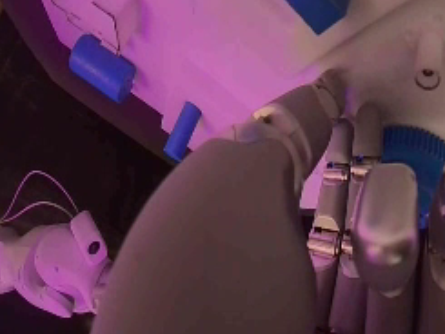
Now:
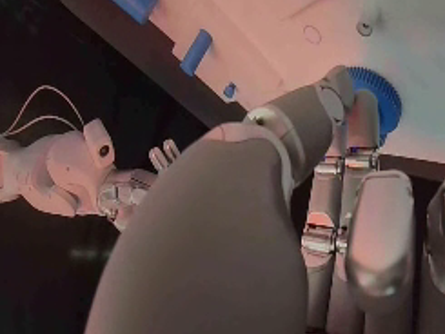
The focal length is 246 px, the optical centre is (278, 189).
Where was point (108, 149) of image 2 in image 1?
[98, 246]
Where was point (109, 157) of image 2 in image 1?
[101, 253]
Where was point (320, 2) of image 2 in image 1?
[353, 42]
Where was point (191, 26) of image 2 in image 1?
[175, 97]
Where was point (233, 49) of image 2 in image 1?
[229, 121]
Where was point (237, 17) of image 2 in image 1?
[228, 81]
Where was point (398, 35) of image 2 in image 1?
out of view
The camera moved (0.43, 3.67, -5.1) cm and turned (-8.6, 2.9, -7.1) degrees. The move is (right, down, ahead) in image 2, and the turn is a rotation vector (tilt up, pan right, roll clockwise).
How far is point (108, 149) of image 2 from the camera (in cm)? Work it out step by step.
In image 1: (98, 246)
Lens distortion: too large to triangulate
Estimated depth ~ 30.6 cm
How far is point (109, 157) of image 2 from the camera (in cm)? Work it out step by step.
In image 1: (101, 253)
Lens distortion: too large to triangulate
Estimated depth ~ 30.9 cm
